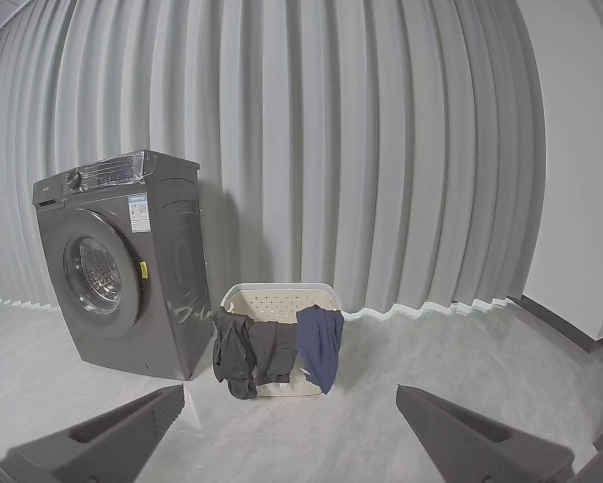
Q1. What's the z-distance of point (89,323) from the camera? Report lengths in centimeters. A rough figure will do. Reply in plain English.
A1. Estimated at 62 cm.

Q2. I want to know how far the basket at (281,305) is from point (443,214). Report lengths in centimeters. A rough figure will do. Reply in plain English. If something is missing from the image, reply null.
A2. Roughly 107 cm in a straight line.

